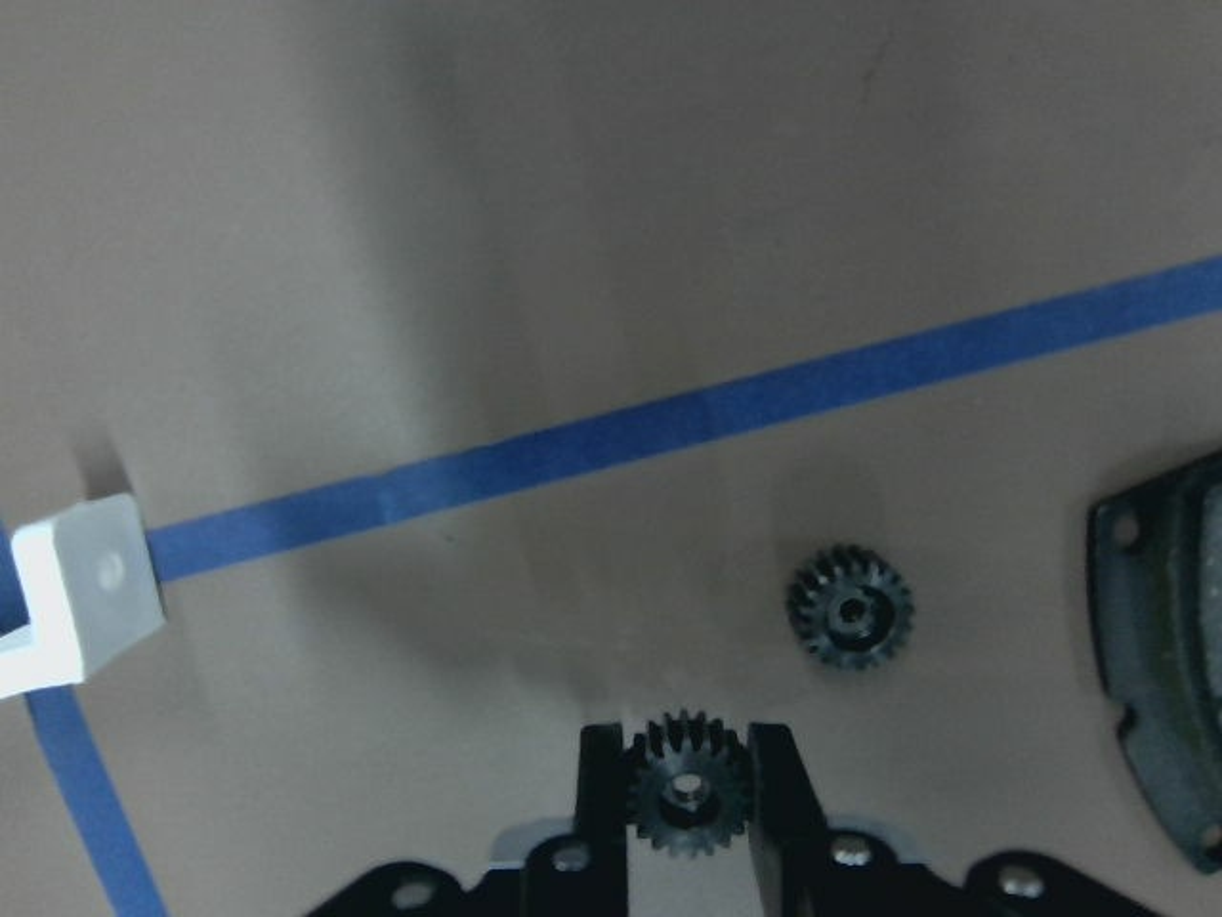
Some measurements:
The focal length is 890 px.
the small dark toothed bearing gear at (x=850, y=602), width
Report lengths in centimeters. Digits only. 2.4
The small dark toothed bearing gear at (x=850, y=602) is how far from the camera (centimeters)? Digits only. 16.8
